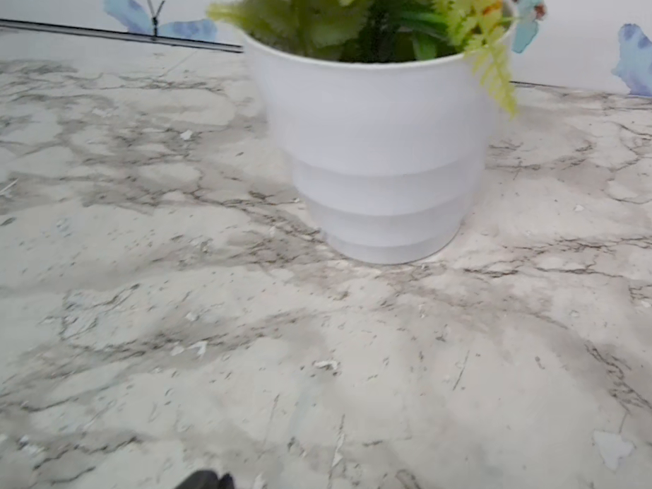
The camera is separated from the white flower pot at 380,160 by 20.1 cm.
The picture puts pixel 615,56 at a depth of 38.1 cm.
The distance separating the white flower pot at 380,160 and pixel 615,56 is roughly 32.4 cm.
